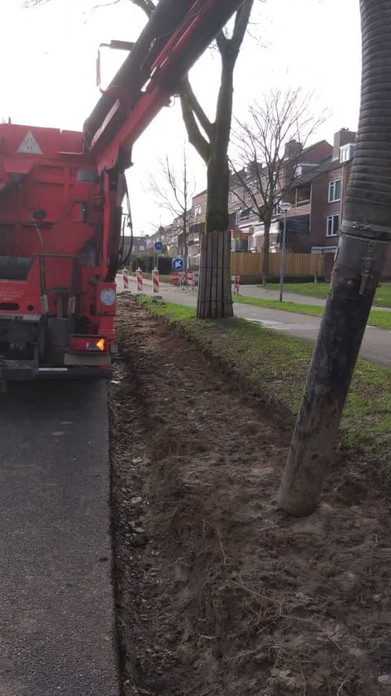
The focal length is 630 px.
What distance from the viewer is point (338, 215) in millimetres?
44235

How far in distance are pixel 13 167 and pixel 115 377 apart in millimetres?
3707

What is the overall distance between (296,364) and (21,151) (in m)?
4.40

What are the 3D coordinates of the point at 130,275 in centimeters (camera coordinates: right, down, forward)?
(-580, -638, 5575)

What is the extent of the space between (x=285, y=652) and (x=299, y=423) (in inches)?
56.5

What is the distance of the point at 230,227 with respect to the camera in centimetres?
6909

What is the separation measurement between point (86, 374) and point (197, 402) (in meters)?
1.39

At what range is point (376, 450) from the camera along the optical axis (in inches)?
188

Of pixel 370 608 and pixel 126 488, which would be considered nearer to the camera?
pixel 370 608

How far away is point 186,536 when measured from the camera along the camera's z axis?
4185mm

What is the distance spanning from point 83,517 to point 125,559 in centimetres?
51

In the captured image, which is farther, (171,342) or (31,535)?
(171,342)

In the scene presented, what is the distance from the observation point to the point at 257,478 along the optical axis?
488 cm

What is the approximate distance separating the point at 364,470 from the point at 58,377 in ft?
13.6

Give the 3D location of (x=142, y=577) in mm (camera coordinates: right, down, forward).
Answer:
(-326, 1423, 3914)

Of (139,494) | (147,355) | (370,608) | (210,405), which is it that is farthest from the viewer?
(147,355)

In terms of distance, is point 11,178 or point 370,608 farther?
point 11,178

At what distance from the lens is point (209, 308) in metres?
14.0

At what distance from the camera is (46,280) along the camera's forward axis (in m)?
7.69

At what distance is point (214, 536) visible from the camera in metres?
4.00

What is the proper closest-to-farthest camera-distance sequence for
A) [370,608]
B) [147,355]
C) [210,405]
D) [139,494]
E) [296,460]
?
[370,608] < [296,460] < [139,494] < [210,405] < [147,355]

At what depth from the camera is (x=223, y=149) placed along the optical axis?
14093mm

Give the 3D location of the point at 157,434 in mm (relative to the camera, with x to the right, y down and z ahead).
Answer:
(-390, 883, 6402)
